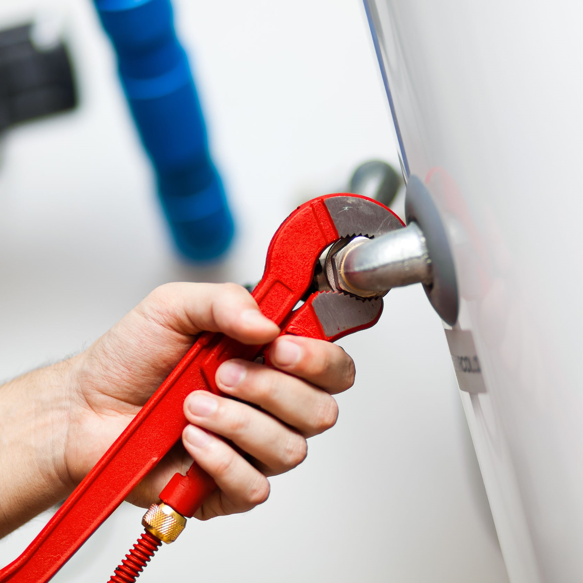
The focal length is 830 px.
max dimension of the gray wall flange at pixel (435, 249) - 6.1 cm
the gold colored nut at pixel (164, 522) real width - 1.9 cm
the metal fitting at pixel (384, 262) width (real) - 2.1 cm
